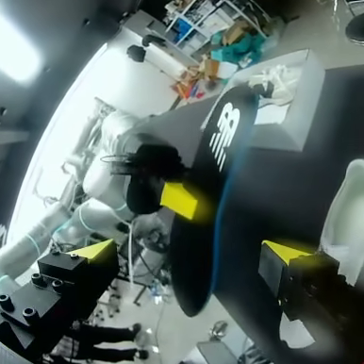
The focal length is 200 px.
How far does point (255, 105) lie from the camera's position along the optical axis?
0.459 feet

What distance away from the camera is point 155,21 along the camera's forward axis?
3820mm

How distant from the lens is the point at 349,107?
1.026 ft

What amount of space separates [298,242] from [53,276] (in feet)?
1.243

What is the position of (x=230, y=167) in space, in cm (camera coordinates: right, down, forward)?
(3.8, -1.1, 15.4)

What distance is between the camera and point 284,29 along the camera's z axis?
222.7 cm

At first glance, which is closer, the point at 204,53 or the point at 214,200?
the point at 214,200

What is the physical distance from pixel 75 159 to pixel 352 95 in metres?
1.557

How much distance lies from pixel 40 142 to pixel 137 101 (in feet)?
8.060

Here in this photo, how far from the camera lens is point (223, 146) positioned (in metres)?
0.165

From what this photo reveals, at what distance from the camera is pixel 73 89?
363.8 cm

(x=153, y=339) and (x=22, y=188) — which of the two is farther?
(x=22, y=188)

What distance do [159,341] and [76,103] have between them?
177.18 inches

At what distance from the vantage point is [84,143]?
4.663 ft

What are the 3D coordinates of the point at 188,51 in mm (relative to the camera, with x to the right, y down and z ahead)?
(115, -3230, 4182)

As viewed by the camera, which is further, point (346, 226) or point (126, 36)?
point (126, 36)

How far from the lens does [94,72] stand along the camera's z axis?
3.761m

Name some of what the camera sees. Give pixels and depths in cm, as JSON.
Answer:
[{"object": "insole", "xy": [212, 179], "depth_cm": 17.2}, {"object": "shoe", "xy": [357, 211], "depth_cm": 20.5}]
